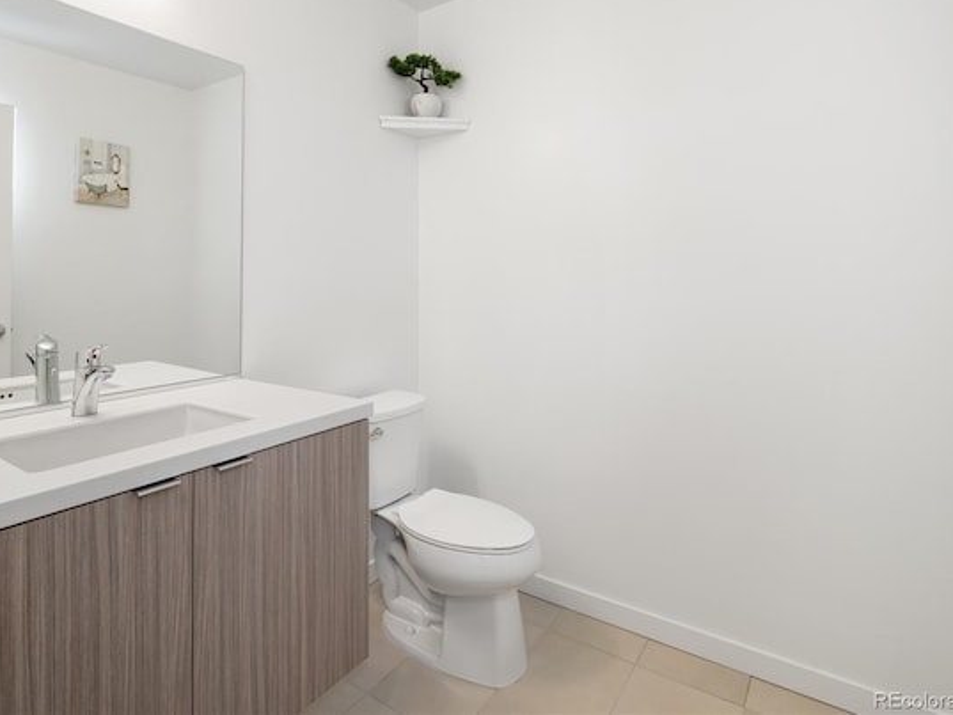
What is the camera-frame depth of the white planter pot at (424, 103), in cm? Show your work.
Edges: (409, 105), (443, 105)
Actual size across the line of sight ≈ 13.6 cm
Size in pixels = 443 − 409 = 34 px
Focal length ≈ 580 px
Depth = focal length × actual size / size in pixels = 580 × 13.6 / 34 = 232.0 cm
